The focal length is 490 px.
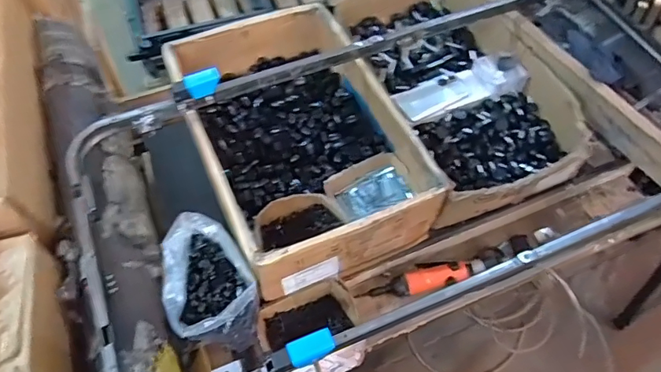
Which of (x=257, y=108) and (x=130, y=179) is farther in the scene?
(x=257, y=108)

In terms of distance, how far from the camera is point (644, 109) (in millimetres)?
946

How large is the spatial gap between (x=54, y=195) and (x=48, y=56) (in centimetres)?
29.7

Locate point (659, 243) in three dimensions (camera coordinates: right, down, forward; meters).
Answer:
(1.091, 0.190, 1.640)

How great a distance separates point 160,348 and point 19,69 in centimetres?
56.8

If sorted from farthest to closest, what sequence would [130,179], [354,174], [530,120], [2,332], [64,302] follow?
[530,120], [354,174], [130,179], [64,302], [2,332]

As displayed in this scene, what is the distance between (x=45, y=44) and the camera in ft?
3.11

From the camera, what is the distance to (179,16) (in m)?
2.23

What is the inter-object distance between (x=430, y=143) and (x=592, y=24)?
42.2cm

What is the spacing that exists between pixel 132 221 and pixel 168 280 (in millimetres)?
115

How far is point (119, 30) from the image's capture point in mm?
2590

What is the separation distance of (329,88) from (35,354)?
28.81 inches

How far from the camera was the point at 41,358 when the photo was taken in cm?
61.1

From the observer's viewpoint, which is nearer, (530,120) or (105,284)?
(105,284)

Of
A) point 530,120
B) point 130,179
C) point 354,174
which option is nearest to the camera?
point 130,179

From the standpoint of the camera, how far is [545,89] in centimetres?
102.9

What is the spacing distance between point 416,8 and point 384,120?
0.43 m

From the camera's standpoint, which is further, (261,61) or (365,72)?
(261,61)

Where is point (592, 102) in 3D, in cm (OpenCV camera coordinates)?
(51.6, -16.4, 97.6)

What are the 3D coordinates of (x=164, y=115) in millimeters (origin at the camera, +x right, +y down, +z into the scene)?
(-282, -120, 840)

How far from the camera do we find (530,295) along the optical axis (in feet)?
5.01

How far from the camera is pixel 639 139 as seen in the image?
0.92m

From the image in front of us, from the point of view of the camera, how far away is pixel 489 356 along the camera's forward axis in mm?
1456
